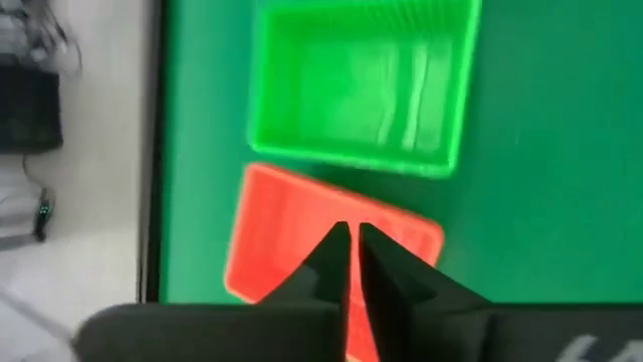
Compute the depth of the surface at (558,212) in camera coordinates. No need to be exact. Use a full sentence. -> The depth of the surface at (558,212) is 23 cm.
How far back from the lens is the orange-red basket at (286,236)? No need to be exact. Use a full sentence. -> Along the camera's viewing axis, the orange-red basket at (286,236) is 30 cm out.
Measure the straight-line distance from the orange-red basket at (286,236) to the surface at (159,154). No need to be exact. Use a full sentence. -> Measured in 3D, the distance from the orange-red basket at (286,236) to the surface at (159,154) is 20 cm.
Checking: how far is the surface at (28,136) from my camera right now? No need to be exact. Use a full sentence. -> The estimated depth of the surface at (28,136) from the camera is 173 cm.
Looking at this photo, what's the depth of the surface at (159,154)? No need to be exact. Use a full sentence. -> The surface at (159,154) is at a depth of 39 cm.
